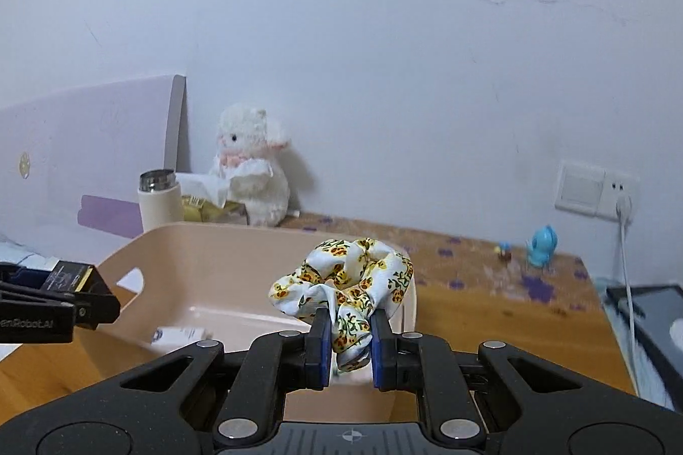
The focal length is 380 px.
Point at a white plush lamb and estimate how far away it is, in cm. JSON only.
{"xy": [248, 141], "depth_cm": 63.8}
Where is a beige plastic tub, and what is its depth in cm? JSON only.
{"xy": [206, 275], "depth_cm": 43.0}
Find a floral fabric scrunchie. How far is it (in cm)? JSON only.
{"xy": [369, 275], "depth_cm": 15.0}
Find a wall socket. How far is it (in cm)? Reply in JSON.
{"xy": [590, 191], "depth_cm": 59.2}
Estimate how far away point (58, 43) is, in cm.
80.0
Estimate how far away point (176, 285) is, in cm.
42.8
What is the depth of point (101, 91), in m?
0.757
